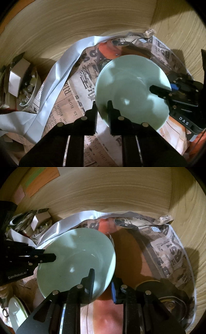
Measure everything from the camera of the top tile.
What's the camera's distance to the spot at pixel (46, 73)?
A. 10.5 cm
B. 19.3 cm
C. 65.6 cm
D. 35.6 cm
B
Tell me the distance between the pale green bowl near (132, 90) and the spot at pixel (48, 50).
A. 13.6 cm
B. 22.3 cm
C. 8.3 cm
B
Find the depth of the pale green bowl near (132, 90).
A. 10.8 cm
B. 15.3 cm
B
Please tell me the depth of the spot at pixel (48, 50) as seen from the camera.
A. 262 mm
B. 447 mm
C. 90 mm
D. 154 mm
D
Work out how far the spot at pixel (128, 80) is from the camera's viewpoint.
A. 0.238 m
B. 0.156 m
B
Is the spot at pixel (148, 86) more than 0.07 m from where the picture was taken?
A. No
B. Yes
B
